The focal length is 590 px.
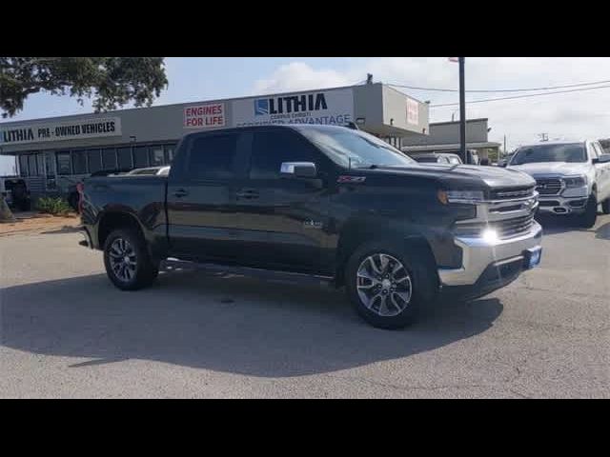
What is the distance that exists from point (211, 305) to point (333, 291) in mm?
1513

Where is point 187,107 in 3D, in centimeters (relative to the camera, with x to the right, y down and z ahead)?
(-486, -502, 2422)

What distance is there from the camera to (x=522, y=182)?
5809 millimetres

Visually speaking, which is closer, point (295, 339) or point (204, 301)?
point (295, 339)

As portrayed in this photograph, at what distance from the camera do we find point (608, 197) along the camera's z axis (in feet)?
48.1

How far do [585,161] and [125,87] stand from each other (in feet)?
68.9

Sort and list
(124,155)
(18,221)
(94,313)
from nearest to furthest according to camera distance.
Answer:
(94,313), (18,221), (124,155)

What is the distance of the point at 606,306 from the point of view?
6.17 meters

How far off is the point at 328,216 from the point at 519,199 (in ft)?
6.15

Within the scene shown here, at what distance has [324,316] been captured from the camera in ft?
20.2

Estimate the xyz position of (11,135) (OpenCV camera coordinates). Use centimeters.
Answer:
(-1496, -474, 2992)

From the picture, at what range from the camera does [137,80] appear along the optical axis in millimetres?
27328

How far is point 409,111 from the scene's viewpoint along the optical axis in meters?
24.3

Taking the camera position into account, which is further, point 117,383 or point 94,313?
point 94,313

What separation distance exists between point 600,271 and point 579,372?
407 cm

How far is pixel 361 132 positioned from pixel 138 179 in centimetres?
290

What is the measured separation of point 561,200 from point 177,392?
1017 centimetres

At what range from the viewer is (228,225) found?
666cm

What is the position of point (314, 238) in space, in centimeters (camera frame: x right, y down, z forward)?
(9, 10, 599)

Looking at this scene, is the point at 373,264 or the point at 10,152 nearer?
the point at 373,264

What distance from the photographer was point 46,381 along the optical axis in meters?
4.54

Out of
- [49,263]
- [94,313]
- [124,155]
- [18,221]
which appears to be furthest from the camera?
[124,155]

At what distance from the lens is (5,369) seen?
4.87 metres
